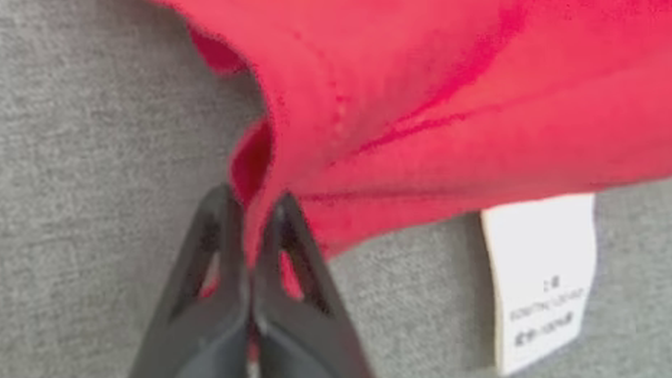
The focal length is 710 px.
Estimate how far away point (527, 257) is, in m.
0.135
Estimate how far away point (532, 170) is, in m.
0.132
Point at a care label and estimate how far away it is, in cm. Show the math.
Pixel: (538, 280)
Edges: (536, 201), (552, 353)
Size in pixels = sqrt((552 - 536)**2 + (353 - 201)**2) = 153 px
Real size ~ 2.9 cm
Depth = focal length * real size / size in pixels = 710 * 2.9 / 153 = 13.5 cm
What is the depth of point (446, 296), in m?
0.131
